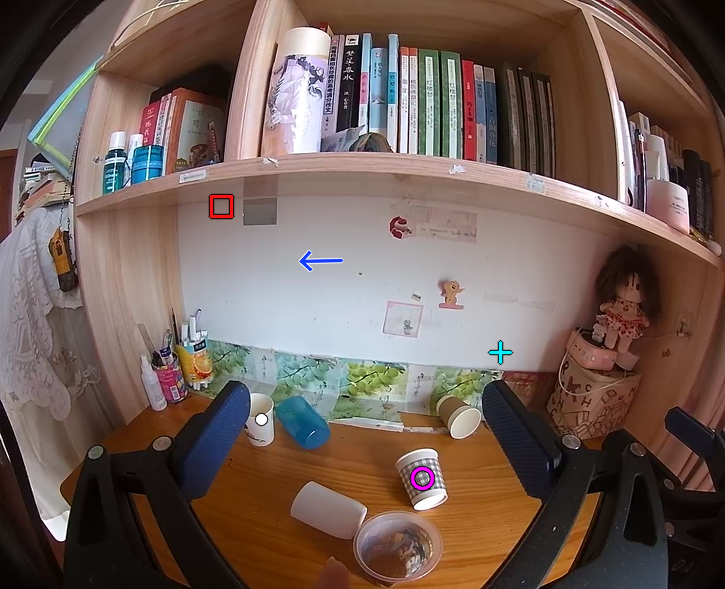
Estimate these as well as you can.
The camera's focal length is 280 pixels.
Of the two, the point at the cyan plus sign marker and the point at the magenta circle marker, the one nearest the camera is the point at the magenta circle marker.
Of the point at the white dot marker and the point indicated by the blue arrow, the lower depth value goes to the point at the white dot marker.
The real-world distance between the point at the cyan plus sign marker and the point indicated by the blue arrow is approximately 466 millimetres.
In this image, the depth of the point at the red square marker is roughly 539 millimetres.
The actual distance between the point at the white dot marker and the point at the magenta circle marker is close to 281 millimetres.
